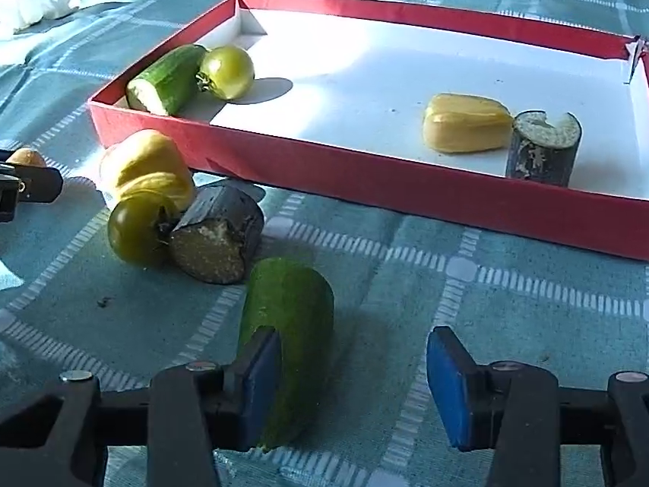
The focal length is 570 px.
<question>how wide the tomato @ (226, 69) is?
[1] 1.3 inches
[2] 0.6 inches
[3] 0.3 inches
[4] 0.1 inches</question>
<answer>1</answer>
<question>Which is nearest the camera out of the tray @ (349, 73) and the green fruit @ (167, 83)?
[1] the tray
[2] the green fruit</question>
<answer>2</answer>
